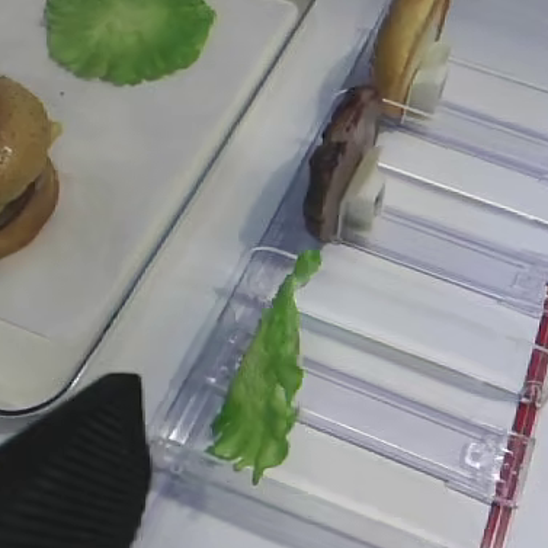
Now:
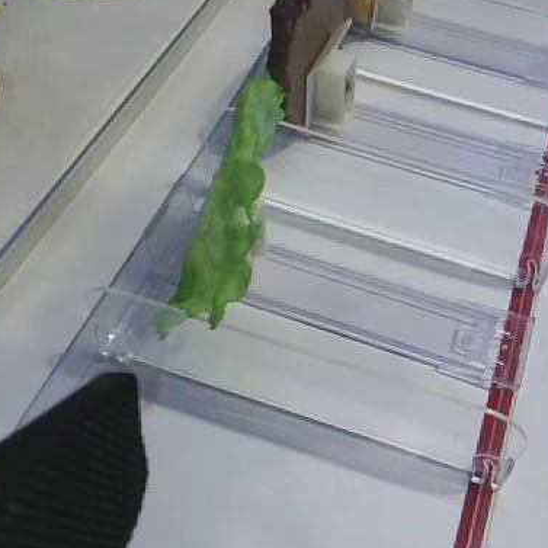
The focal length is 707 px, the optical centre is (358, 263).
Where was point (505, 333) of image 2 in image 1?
[508, 452]
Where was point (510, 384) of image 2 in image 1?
[510, 501]
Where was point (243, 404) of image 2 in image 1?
[277, 516]
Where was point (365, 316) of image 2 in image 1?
[385, 429]
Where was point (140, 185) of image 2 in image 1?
[188, 291]
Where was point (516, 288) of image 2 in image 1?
[521, 403]
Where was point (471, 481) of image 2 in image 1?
out of view
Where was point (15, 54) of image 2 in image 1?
[74, 150]
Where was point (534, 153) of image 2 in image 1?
[546, 262]
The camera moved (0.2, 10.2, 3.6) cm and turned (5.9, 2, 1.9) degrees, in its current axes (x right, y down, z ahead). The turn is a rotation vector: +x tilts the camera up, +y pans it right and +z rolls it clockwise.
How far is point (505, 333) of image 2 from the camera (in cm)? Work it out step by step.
Same point in image 1: (508, 452)
Lens distortion: small
Corrected for the turn = (508, 452) rotated by (-5.9, -2, -1.9) degrees = (494, 526)
Shift in y = 526 - 333 = 193 px
Pixels from centre = 526 - 263 = 263 px
Depth = (focal length * move down - pixels from centre * move ahead) / shift = (707 * 10.2 - 263 * 3.6) / 193 = (7211.4 - 946.8) / 193 = 6264.6 / 193 = 32.5 cm
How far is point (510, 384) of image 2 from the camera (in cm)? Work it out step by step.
Same point in image 1: (510, 501)
Lens distortion: small
Corrected for the turn = (510, 501) rotated by (-5.9, -2, -1.9) degrees = (499, 578)
Shift in y = 578 - 384 = 194 px
Pixels from centre = 578 - 263 = 315 px
Depth = (focal length * move down - pixels from centre * move ahead) / shift = (707 * 10.2 - 315 * 3.6) / 194 = (7211.4 - 1134) / 194 = 6077.4 / 194 = 31.3 cm
